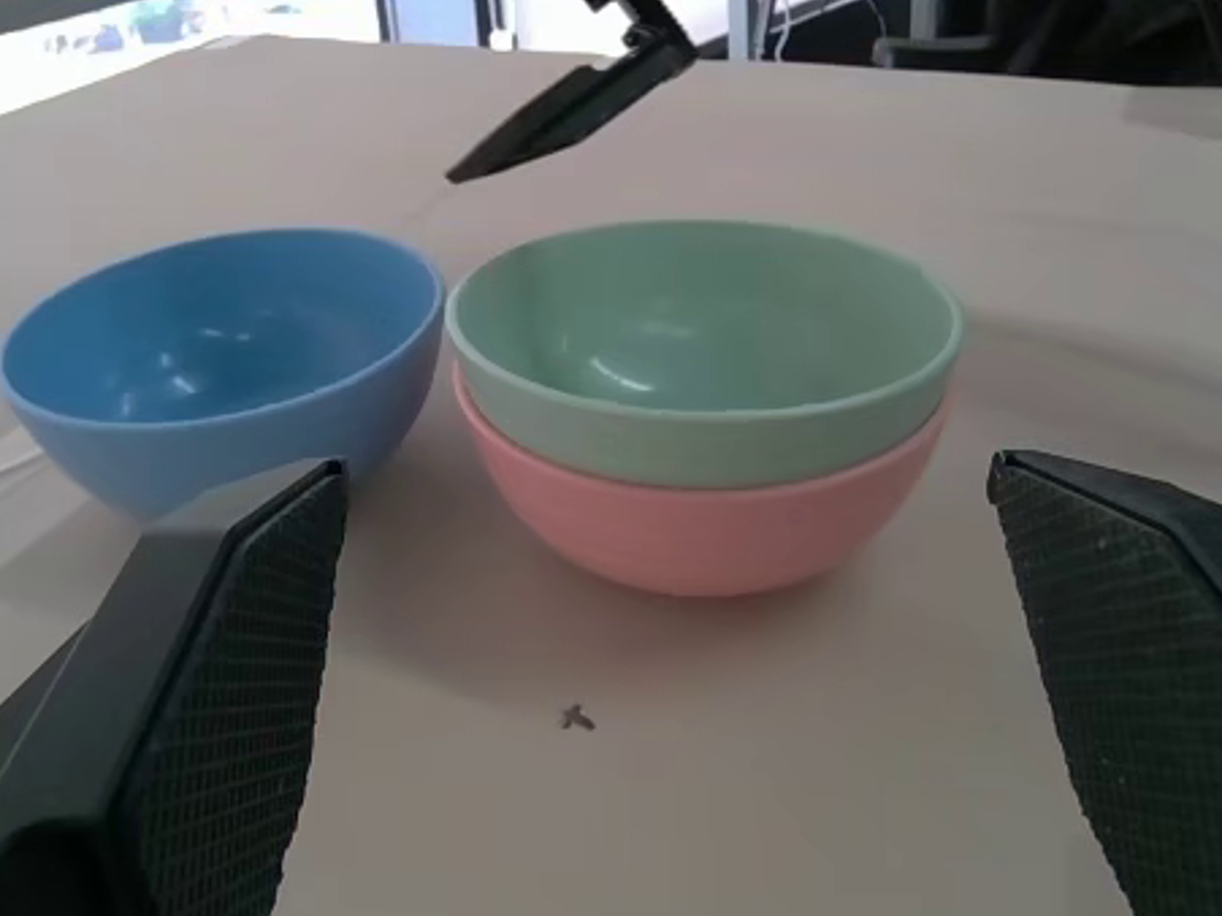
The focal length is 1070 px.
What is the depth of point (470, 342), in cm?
30.0
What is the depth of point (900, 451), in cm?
25.4
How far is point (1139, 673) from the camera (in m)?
0.078
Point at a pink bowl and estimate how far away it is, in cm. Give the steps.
Location: (697, 513)
Edges: (488, 475), (896, 509)
Span in pixels = √((896 - 488)² + (509 - 475)²) = 409 px
True span ≈ 10.5 cm
Distance from the camera = focal length × true span / span in pixels = 1070 × 10.5 / 409 = 27.5 cm
